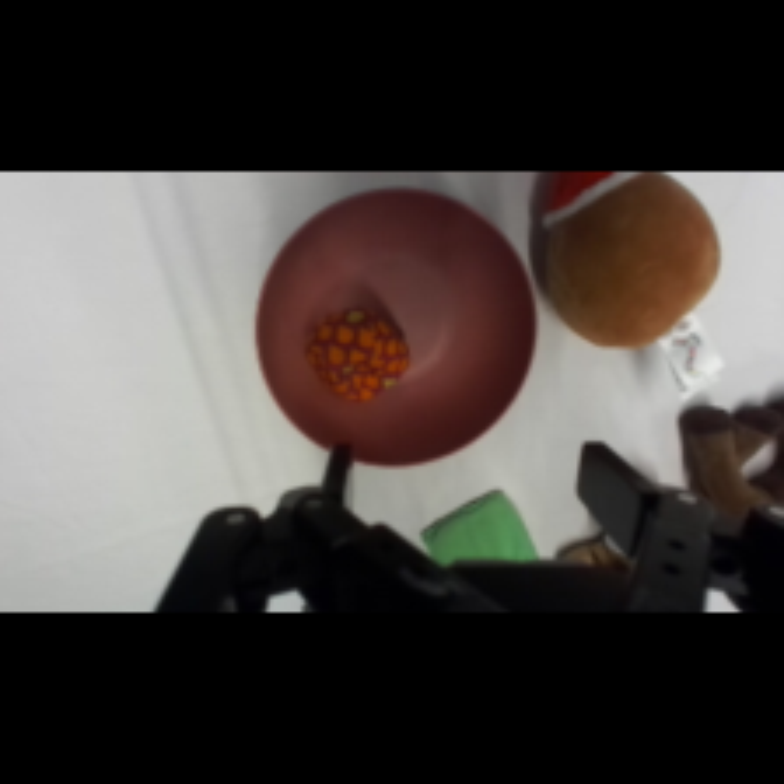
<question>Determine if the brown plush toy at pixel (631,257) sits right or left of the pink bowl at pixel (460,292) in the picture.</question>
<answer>right</answer>
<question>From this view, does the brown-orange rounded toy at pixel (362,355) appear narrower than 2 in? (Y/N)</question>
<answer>N</answer>
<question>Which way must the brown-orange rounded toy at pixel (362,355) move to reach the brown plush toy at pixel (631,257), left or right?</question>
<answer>right</answer>
